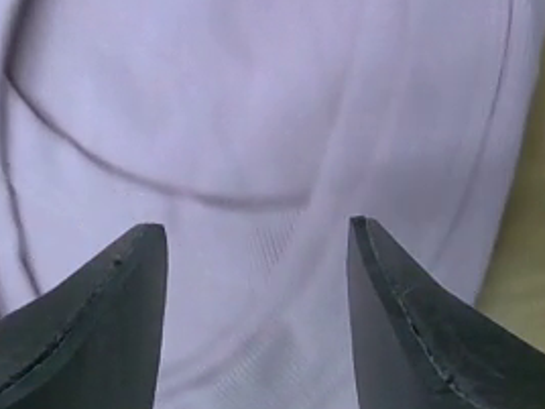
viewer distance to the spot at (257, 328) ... 231 millimeters
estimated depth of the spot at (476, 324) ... 95 millimeters
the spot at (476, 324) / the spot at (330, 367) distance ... 133 millimeters
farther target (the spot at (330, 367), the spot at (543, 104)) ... The spot at (330, 367)
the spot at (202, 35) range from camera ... 226 millimeters
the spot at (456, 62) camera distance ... 199 millimeters
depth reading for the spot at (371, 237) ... 131 millimeters
